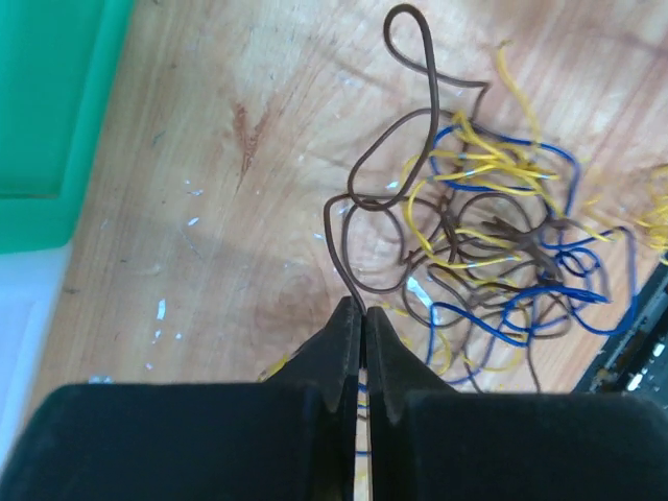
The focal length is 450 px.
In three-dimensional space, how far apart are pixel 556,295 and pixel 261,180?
approximately 147 mm
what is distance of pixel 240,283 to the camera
approximately 178 mm
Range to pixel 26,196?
approximately 115 mm
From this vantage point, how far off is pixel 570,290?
approximately 202 mm
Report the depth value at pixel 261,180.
approximately 164 mm
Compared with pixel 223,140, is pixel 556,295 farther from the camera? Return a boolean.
true
